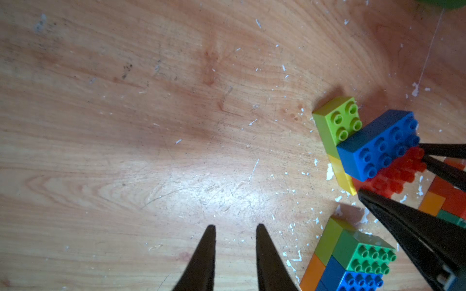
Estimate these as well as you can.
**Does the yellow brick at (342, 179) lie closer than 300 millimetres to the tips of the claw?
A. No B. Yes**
B

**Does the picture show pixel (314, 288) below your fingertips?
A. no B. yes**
B

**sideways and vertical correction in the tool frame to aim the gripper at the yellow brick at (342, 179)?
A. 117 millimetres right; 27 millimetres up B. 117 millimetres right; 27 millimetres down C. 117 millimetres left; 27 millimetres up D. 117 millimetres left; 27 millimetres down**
B

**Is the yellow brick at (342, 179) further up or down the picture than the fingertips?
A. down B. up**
B

